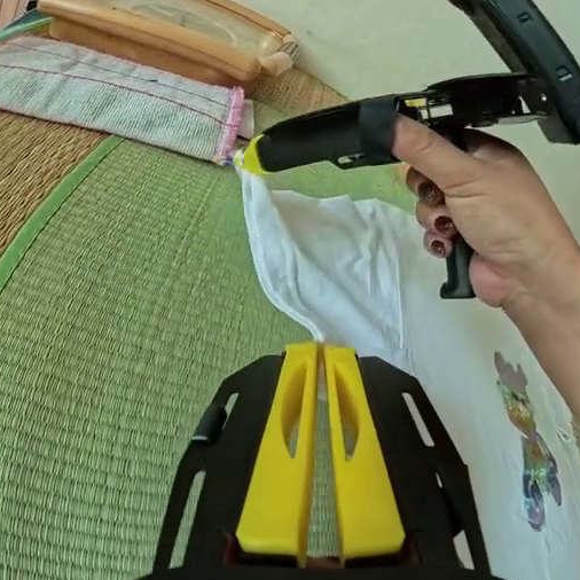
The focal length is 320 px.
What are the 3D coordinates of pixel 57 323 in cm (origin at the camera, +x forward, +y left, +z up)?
(15.8, 13.2, -1.3)

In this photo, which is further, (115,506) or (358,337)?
(358,337)

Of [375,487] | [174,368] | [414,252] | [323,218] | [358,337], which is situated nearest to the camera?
[375,487]

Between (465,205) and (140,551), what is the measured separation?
0.231 meters

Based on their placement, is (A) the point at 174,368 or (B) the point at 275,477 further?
(A) the point at 174,368

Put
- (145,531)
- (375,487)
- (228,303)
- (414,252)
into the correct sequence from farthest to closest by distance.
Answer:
(414,252), (228,303), (145,531), (375,487)

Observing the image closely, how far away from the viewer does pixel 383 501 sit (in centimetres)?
5.9

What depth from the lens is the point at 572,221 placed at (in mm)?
808

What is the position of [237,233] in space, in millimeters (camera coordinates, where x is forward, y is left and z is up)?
(272, 44, 48)

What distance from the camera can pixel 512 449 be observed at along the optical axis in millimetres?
306

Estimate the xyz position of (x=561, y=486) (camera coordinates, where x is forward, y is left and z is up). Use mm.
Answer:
(324, -428, -287)

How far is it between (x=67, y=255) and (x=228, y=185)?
0.533 feet

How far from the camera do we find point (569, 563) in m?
0.235

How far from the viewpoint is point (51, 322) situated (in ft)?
0.512

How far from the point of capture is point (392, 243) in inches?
15.78

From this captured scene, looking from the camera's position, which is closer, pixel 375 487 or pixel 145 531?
pixel 375 487

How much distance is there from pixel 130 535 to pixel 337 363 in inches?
5.19

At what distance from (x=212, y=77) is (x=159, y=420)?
1.336ft

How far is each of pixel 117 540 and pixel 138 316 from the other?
0.412 ft

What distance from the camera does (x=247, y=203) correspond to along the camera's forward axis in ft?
0.941

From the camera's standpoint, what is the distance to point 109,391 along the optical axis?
15.4 cm

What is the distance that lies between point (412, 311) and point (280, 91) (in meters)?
0.442

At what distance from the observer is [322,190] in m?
0.386
